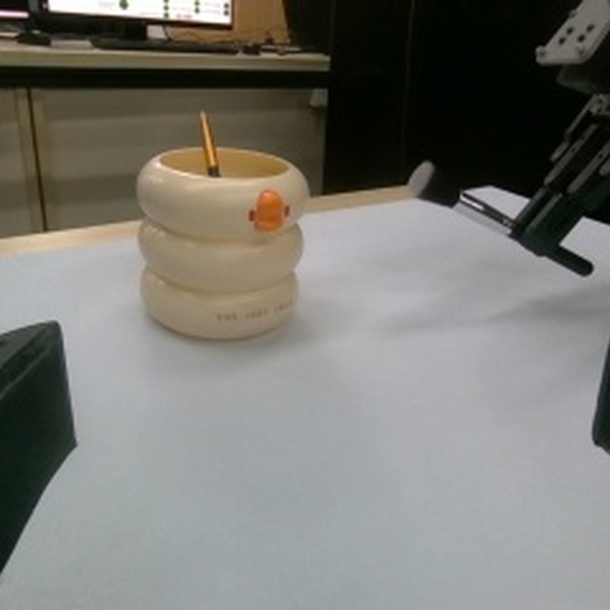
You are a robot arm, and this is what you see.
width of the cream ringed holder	3.8 inches
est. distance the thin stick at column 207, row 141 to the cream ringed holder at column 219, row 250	3.6 inches
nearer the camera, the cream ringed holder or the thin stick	the cream ringed holder
